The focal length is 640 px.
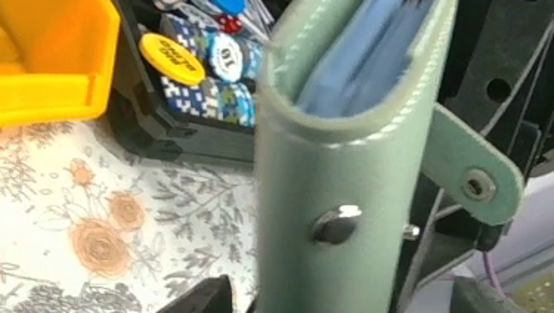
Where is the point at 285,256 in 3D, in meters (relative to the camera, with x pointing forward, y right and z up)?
(0.092, 0.001, -0.015)

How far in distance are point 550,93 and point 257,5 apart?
0.433 metres

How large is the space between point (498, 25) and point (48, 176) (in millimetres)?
308

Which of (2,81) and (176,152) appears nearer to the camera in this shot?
(2,81)

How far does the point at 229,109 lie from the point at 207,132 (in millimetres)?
34

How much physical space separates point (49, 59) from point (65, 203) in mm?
96

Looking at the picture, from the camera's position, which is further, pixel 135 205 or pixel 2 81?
pixel 135 205

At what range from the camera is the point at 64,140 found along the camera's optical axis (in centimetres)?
44.3

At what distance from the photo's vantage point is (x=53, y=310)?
36.2cm

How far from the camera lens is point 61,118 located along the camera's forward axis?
1.344 ft

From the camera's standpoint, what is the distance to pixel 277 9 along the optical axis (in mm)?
689

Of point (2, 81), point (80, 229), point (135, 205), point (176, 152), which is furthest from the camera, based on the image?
point (176, 152)

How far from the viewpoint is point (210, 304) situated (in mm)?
123

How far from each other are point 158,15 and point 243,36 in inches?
3.74

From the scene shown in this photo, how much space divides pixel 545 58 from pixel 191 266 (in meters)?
0.311

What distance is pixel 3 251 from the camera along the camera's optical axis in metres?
0.362

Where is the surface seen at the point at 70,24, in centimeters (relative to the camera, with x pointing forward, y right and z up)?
(42.6, -12.8, 8.2)

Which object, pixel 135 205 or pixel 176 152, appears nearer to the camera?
pixel 135 205

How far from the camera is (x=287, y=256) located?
92 mm

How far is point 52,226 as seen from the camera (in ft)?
1.294

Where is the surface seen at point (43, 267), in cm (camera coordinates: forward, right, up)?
(37.3, -13.1, -6.4)

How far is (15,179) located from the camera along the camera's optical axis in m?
0.395

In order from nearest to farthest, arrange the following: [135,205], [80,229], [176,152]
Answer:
[80,229] < [135,205] < [176,152]
